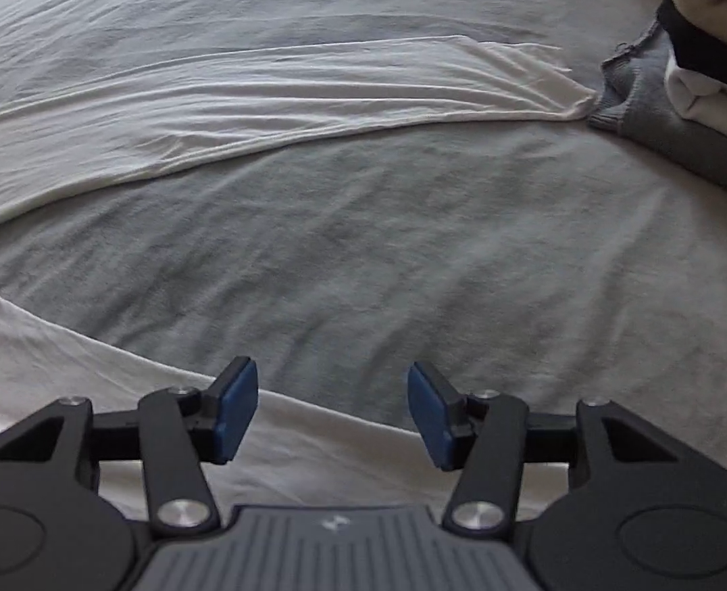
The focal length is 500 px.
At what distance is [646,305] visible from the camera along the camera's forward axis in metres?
0.206

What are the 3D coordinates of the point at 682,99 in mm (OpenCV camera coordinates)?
(202, -115, 250)

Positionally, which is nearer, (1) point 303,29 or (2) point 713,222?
(2) point 713,222

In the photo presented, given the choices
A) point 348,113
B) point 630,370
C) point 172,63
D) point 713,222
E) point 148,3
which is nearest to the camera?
point 630,370

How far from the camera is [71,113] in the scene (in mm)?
320

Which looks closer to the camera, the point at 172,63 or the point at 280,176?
the point at 280,176

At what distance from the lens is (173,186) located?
10.31 inches

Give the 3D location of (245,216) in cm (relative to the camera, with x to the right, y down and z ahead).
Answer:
(-5.9, -3.9, 24.5)

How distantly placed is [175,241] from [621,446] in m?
0.216

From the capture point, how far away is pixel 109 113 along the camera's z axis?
1.024 ft

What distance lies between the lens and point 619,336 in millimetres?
198

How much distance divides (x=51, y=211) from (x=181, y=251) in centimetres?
10.3

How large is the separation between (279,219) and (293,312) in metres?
0.056

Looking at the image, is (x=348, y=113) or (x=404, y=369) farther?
(x=348, y=113)

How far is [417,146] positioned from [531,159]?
67 mm

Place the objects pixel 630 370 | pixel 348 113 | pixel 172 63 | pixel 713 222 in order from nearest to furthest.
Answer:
pixel 630 370, pixel 713 222, pixel 348 113, pixel 172 63

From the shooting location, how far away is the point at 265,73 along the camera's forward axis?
1.096ft

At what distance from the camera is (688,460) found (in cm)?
6.3

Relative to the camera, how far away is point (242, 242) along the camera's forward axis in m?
0.234

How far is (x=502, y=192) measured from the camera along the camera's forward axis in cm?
25.5

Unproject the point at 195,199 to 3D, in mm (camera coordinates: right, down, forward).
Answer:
(-89, -50, 254)

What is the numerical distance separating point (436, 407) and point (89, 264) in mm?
201

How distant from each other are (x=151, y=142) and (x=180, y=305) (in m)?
0.134
